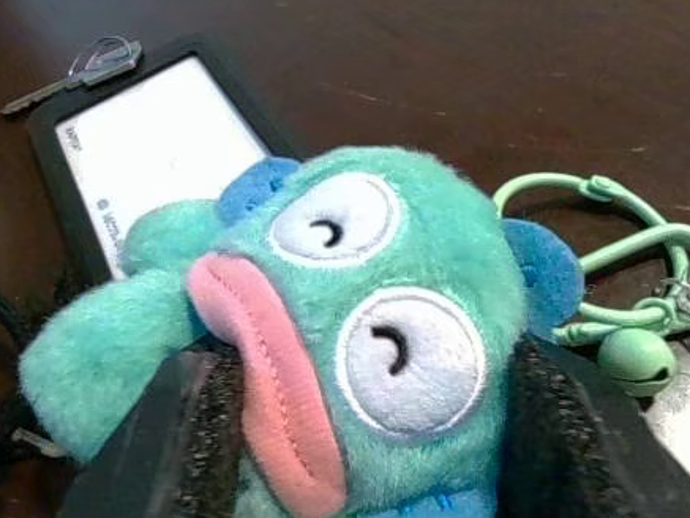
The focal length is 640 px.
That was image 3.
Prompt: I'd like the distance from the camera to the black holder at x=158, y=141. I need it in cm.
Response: 16.6

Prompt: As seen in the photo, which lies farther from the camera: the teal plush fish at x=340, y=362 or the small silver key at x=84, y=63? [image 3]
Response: small silver key

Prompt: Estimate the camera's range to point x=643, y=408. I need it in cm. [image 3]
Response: 11.6

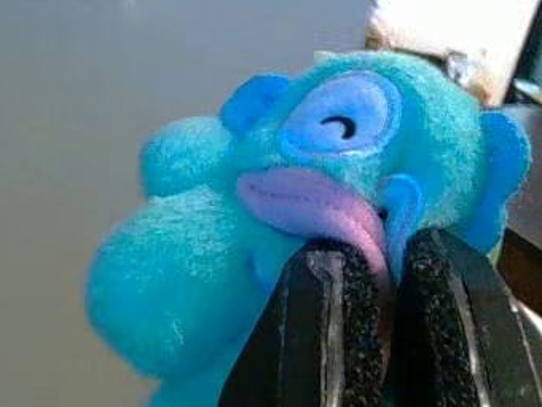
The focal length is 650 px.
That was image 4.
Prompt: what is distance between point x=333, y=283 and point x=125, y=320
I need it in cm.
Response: 3.8

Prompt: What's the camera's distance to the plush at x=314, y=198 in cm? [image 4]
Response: 10.4

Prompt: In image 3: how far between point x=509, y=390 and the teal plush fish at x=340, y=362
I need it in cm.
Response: 2.6

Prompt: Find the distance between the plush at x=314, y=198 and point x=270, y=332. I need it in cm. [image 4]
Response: 2.9

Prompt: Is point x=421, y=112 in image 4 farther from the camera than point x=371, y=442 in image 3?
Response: yes

